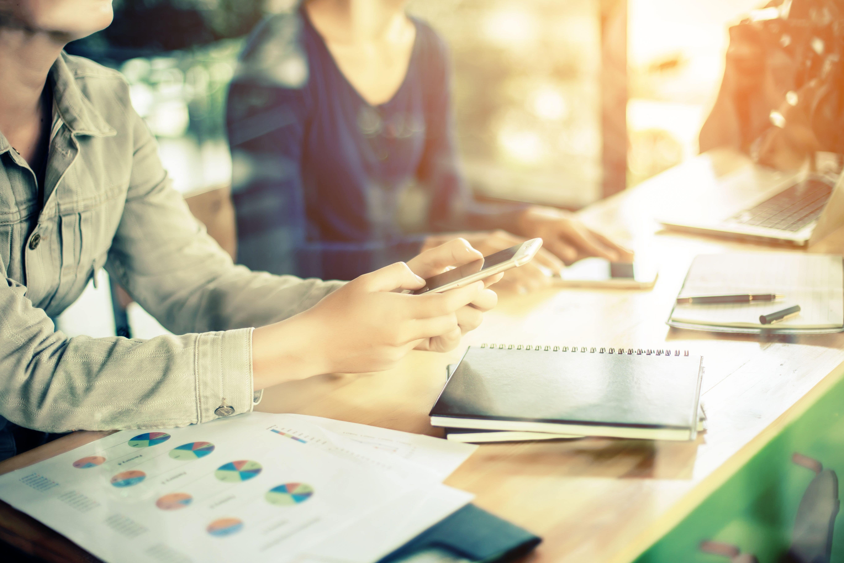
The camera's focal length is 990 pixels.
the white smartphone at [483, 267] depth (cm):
89.0
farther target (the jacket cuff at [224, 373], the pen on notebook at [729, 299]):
pen on notebook
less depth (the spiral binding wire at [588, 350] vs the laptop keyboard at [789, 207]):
spiral binding wire
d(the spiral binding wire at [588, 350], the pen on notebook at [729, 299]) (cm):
23.9
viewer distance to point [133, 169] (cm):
114.5
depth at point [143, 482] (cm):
78.3
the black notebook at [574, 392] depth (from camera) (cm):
84.6
